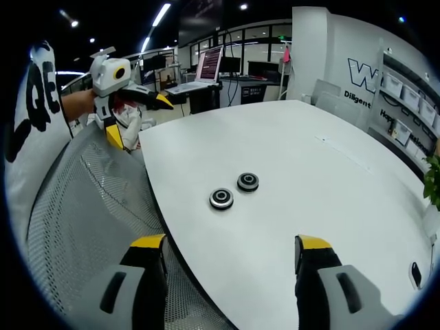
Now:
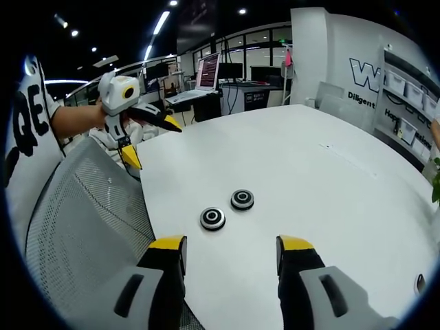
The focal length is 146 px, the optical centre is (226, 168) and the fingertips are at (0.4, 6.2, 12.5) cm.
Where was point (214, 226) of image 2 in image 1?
[223, 205]
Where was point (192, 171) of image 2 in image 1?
[197, 156]
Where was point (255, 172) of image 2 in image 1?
[257, 158]
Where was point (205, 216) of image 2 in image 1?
[214, 195]
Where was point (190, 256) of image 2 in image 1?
[200, 236]
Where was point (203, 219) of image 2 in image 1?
[213, 198]
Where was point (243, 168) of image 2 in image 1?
[246, 154]
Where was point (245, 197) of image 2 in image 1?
[251, 179]
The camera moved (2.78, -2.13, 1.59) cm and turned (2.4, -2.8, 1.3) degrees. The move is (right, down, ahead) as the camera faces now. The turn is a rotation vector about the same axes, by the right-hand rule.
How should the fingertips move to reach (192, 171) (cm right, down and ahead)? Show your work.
In image 1: (197, 156)
Lens distortion: too large to triangulate
Depth: about 36.2 cm
Right of the camera: about -8.7 cm
Down from the camera: about 0.7 cm
From the fingertips = (right, down, depth) - fingertips = (-8.7, 0.7, 36.2) - (0.4, 6.2, 12.5) = (-9.1, -5.5, 23.7) cm
If I closed now, would that point be between the fingertips? no
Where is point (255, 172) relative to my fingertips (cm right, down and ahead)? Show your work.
In image 1: (257, 158)
Lens distortion: small
Without the rotation = (257, 158) rotated by (-2.4, 2.8, -1.3) degrees = (264, 163)
Parallax in x = 264 - 255 = 9 px, too small to triangulate
Depth: about 34.8 cm
Right of the camera = (x - centre x) * depth / focal length = (255 - 226) * 34.8 / 146 = 6.9 cm
Down from the camera = (y - centre y) * depth / focal length = (172 - 168) * 34.8 / 146 = 1.0 cm
From the fingertips = (right, down, depth) - fingertips = (6.9, 1.0, 34.8) - (0.4, 6.2, 12.5) = (6.5, -5.2, 22.3) cm
If I closed now, would that point be between the fingertips? no
